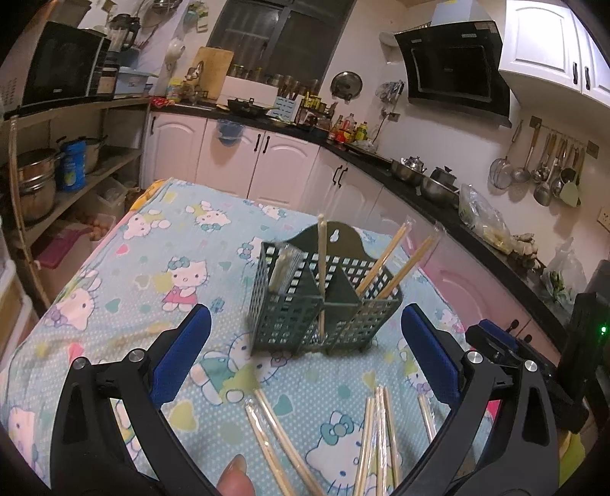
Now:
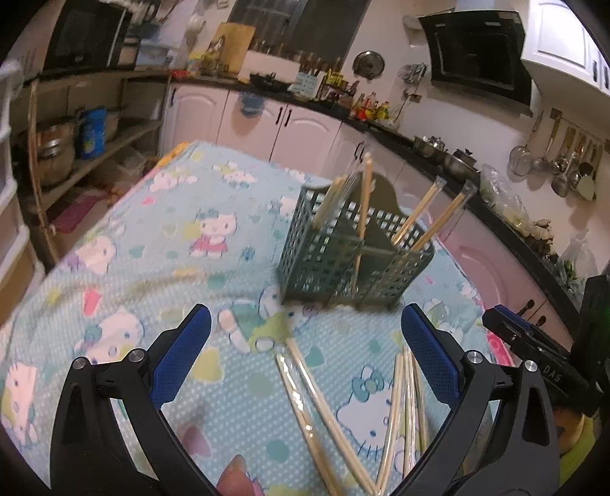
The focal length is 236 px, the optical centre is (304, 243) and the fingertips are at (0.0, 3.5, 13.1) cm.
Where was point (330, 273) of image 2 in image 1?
[298, 320]
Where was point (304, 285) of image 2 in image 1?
[270, 339]
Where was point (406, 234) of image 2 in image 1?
[375, 279]
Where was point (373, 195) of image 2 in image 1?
[336, 245]
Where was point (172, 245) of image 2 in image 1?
[145, 297]
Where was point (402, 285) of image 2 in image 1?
[372, 329]
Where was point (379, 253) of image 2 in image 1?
[343, 306]
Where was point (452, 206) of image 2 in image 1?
[424, 246]
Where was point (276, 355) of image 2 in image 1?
[246, 406]
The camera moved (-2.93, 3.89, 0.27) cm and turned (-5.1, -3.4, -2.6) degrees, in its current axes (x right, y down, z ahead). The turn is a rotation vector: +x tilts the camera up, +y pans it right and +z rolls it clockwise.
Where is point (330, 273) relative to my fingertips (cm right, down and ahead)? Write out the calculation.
In image 1: (298, 320)
Lens distortion: too large to triangulate
Depth ≈ 26.4 cm
Right of the camera = (x - centre x) * depth / focal length = (330 - 304) * 26.4 / 236 = 2.9 cm
Down from the camera = (y - centre y) * depth / focal length = (273 - 243) * 26.4 / 236 = 3.4 cm
Offset = (right, down, depth) - fingertips = (2.9, 3.4, 26.4) - (0.0, 3.5, 13.1) = (2.9, -0.1, 13.3) cm
Between the fingers? no
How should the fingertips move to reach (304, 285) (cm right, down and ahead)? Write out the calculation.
In image 1: (270, 339)
Lens distortion: too large to triangulate
Depth ≈ 27.0 cm
Right of the camera = (x - centre x) * depth / focal length = (304 - 304) * 27.0 / 236 = 0.0 cm
Down from the camera = (y - centre y) * depth / focal length = (285 - 243) * 27.0 / 236 = 4.8 cm
Offset = (right, down, depth) - fingertips = (0.0, 4.8, 27.0) - (0.0, 3.5, 13.1) = (0.0, 1.3, 13.9) cm
Between the fingers? no
